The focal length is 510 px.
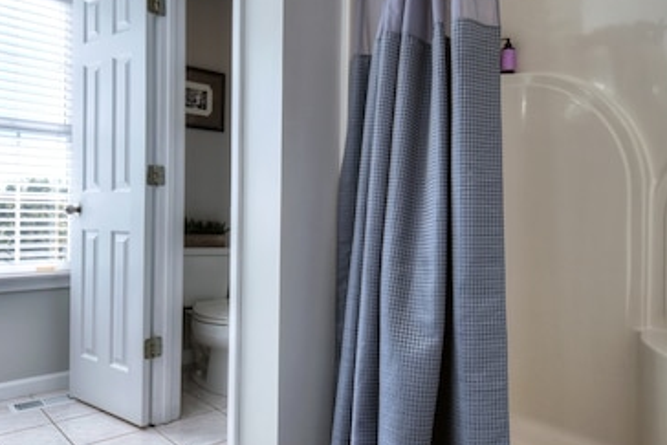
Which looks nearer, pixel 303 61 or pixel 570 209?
pixel 303 61

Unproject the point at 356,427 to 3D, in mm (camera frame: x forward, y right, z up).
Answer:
(1481, 64, -573)

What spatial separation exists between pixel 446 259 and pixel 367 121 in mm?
497

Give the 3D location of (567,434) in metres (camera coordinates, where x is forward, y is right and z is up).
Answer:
(1.97, 0.87, -0.79)

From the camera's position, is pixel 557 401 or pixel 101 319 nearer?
pixel 557 401

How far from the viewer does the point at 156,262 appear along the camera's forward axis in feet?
7.35

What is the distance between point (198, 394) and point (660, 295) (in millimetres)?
2132

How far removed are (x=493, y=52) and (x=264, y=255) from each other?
908 mm

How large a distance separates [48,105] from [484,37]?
87.9 inches

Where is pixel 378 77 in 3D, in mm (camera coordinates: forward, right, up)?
(1490, 133, 434)

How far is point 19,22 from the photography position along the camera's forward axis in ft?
8.04

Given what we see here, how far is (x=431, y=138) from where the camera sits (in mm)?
1383

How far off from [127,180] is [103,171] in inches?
7.3

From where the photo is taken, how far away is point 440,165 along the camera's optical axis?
4.48ft

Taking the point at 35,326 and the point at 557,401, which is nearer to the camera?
the point at 557,401

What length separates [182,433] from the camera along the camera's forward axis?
2216 mm

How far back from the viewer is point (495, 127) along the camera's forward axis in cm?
135

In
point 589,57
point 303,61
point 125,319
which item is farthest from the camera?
point 125,319

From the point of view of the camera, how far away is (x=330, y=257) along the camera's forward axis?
1.71 metres

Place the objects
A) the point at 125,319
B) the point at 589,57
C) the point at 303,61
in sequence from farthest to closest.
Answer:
the point at 125,319 > the point at 589,57 > the point at 303,61

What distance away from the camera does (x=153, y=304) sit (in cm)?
225

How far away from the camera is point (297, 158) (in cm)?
160

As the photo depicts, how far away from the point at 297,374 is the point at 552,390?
3.43ft
